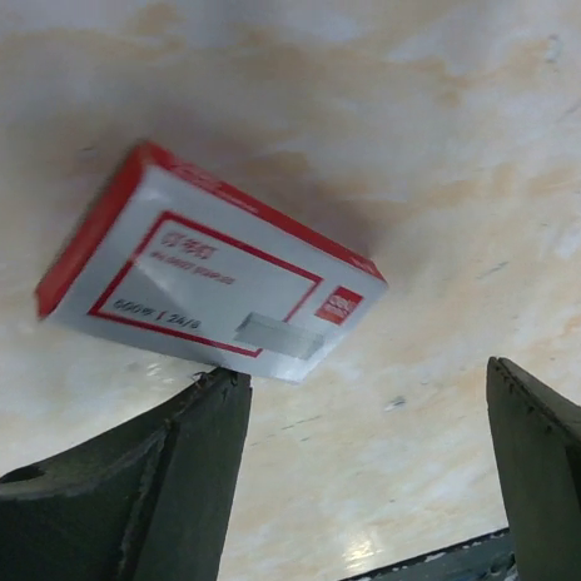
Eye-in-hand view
The red-and-white box seen at 192,276 is at a depth of 109 mm.
Compared with the fingertips, the red-and-white box seen at 192,276 sits off to the side by 35 mm left.
